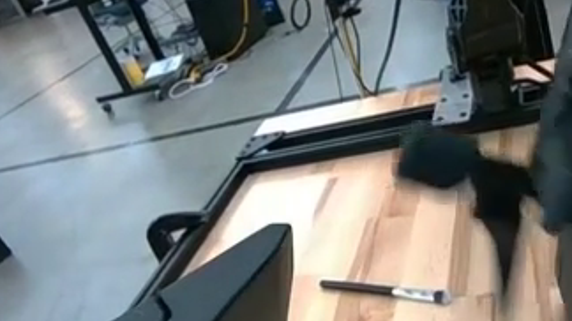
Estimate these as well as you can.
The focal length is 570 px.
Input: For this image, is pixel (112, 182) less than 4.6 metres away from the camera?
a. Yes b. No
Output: a.
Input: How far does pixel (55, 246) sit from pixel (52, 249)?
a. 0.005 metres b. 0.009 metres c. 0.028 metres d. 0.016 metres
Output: c.
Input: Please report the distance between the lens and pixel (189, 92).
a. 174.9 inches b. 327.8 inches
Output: a.
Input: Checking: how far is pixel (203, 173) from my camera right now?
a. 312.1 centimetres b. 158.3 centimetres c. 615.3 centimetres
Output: a.
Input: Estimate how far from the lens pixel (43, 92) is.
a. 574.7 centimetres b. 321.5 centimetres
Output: a.
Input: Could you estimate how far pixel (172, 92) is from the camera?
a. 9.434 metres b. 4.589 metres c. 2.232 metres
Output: b.
